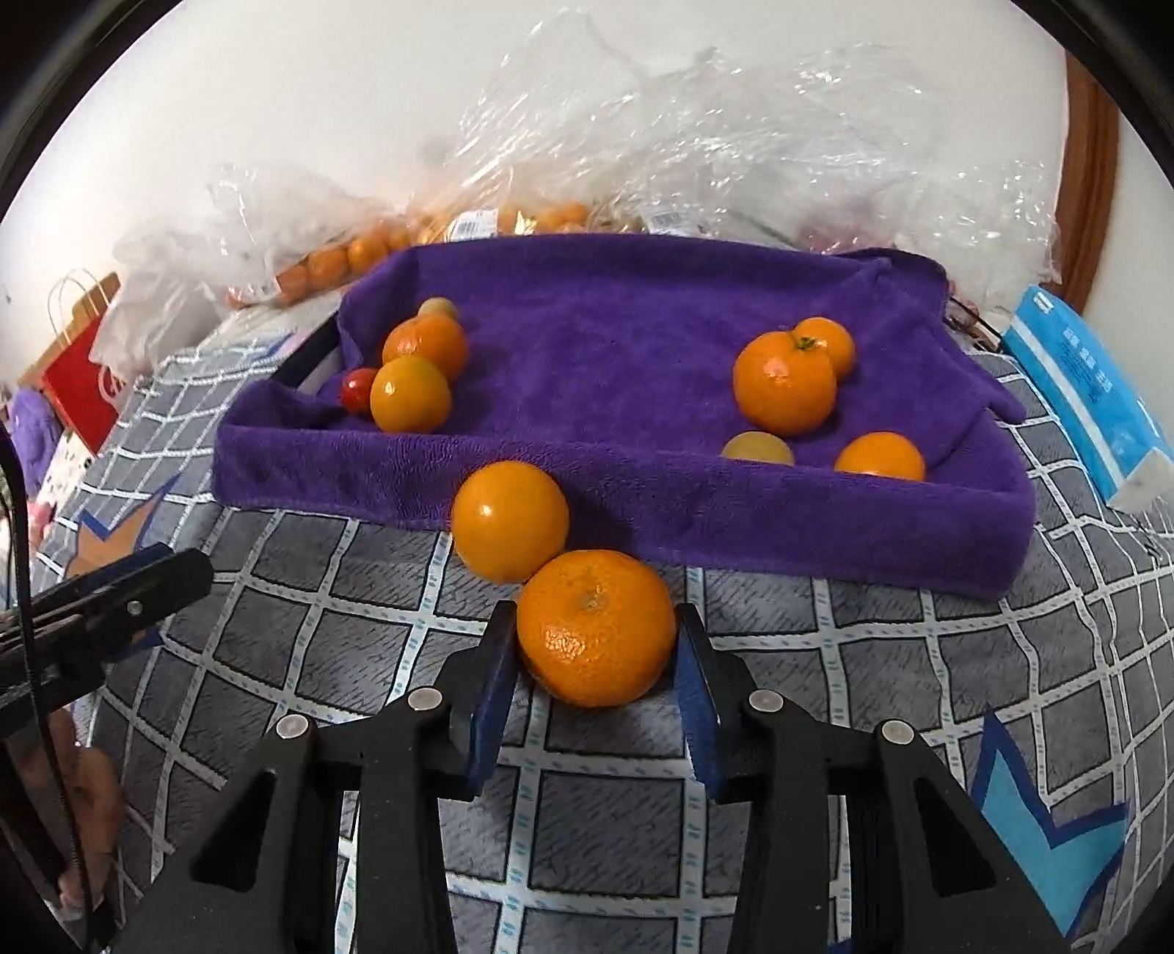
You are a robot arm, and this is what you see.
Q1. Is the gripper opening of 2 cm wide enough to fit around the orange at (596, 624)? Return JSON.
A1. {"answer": false}

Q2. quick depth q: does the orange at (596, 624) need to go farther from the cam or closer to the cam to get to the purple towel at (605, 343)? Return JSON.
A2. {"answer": "farther"}

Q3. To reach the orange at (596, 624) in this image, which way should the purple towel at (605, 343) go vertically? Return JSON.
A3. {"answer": "down"}

